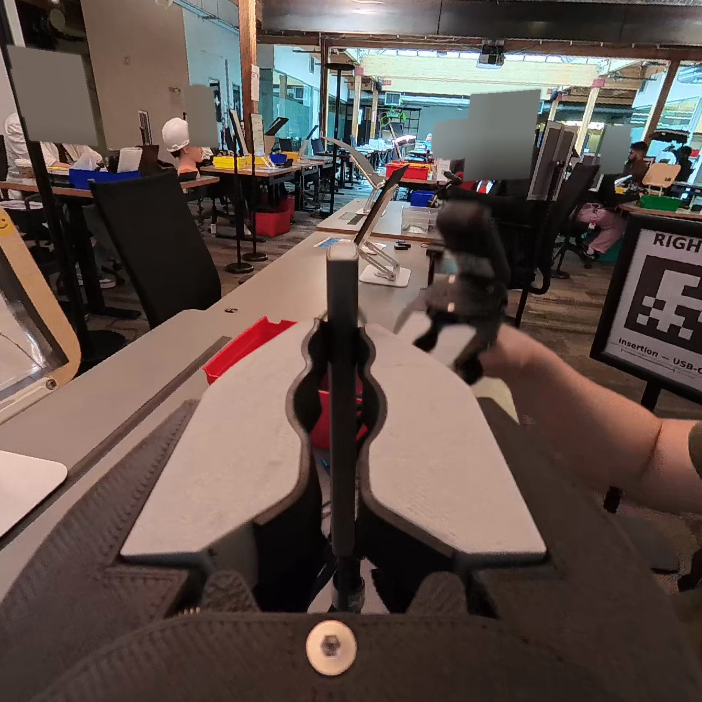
### How far does the camera sit from the surface at x=577, y=280?
420 centimeters

### The surface at x=335, y=586 vs the surface at x=367, y=587: is the first one farther from the camera? (yes/no)
no

### depth of the surface at x=149, y=149
275 centimeters

### Determine the distance from the surface at x=10, y=287 to the surface at x=577, y=280.
460 centimeters

### Give me the depth of the surface at x=63, y=296.
276 centimeters

### What's the distance to the surface at x=10, y=287 from the camera position?
45 centimeters

### If I'm looking through this camera, how far away is the surface at x=184, y=306?
124 centimeters

### Next, the distance between the surface at x=149, y=149 and the surface at x=335, y=586.
322 centimeters

